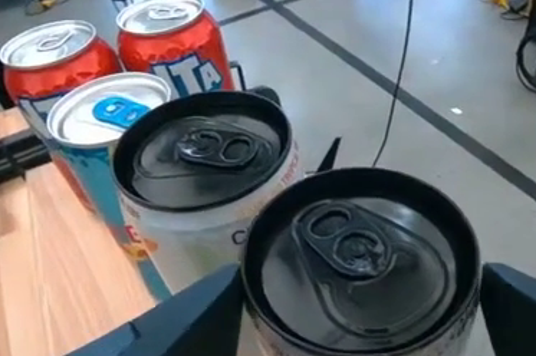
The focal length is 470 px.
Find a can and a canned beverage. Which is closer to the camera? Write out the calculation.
Can: at (361, 260), depth ≈ 10.6 cm
Canned beverage: at (170, 40), depth ≈ 27.7 cm
Compare the depths: 10.6 < 27.7
Closer: can
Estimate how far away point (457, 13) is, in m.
2.69
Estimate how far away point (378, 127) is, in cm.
200.3
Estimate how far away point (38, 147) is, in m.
0.63
